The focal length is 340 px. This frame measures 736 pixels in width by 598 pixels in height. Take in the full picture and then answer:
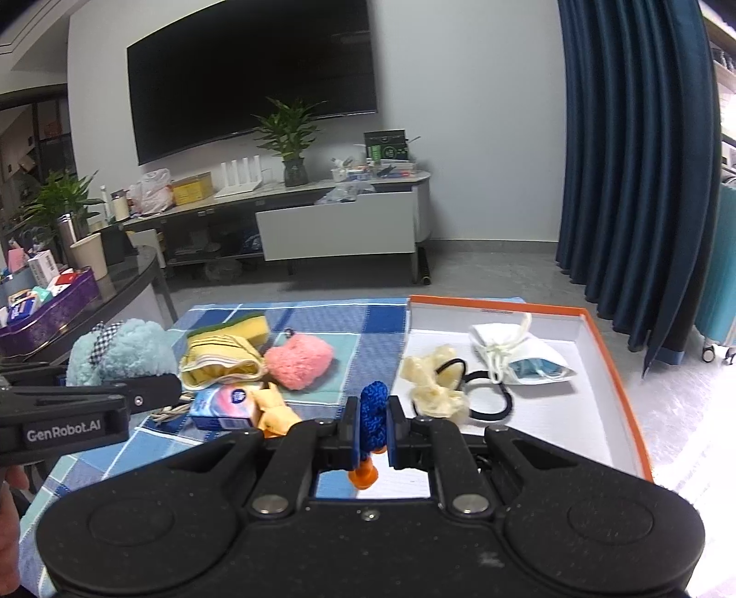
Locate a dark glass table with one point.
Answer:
(115, 276)

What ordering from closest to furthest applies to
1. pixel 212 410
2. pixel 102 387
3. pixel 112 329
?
pixel 102 387
pixel 112 329
pixel 212 410

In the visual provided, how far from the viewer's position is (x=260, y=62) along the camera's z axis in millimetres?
1213

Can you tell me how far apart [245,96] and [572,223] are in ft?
5.368

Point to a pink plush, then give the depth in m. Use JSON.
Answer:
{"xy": [299, 361], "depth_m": 0.351}

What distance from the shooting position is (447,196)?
5.205 ft

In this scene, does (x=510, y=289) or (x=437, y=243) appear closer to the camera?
(x=510, y=289)

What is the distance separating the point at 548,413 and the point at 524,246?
156.6cm

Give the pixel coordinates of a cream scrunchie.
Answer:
[435,384]

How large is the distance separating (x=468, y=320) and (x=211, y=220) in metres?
1.449

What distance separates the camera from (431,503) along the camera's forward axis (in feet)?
0.188

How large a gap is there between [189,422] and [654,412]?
1065 mm

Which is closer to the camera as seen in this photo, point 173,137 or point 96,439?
point 96,439

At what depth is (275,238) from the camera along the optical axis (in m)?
1.277

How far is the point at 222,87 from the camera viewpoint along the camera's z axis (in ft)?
4.215

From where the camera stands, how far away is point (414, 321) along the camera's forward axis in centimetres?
44.2

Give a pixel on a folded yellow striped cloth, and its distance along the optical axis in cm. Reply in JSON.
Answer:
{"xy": [221, 359], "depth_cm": 32.9}

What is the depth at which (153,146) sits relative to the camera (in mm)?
1469

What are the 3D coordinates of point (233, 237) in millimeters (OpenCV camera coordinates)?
(-652, -405, 1513)

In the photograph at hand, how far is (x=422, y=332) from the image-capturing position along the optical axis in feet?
1.445

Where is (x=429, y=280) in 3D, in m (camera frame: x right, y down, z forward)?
(0.247, -0.179, 1.433)

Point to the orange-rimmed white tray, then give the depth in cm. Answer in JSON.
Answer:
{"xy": [571, 418], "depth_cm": 29.0}

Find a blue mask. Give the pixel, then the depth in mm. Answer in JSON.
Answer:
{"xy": [520, 359], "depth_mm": 316}
